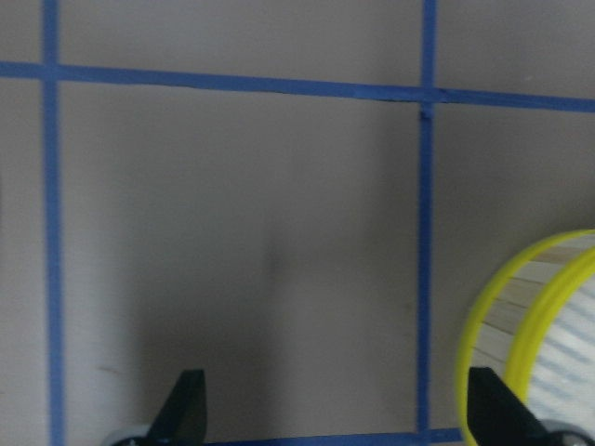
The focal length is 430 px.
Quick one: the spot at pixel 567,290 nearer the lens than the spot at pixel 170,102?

yep

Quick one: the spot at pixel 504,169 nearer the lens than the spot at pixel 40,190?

nope

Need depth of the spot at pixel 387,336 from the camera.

11.7 inches

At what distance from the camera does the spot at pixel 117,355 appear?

10.8 inches

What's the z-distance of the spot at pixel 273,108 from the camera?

11.2 inches

